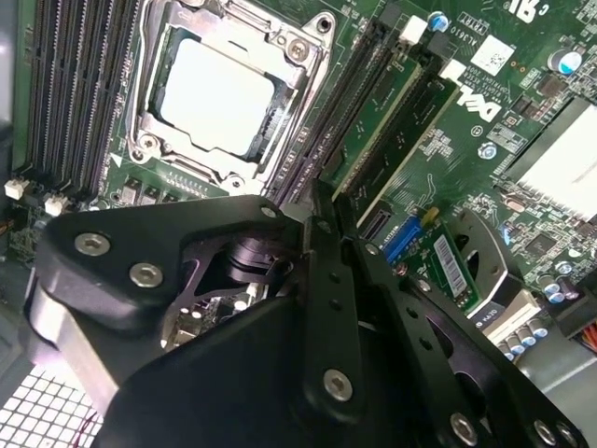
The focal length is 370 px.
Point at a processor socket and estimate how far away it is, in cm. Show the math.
Pixel: (230, 77)
Endpoints: (135, 82), (309, 106)
Apparent size = √((309 − 135)² + (106 − 82)²) = 176 px
Physical size ≈ 7.8 cm
Distance = focal length × physical size ÷ apparent size = 370 × 7.8 ÷ 176 = 16.4 cm
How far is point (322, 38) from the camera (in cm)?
15.1
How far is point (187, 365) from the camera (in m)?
0.06
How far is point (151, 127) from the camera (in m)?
0.17
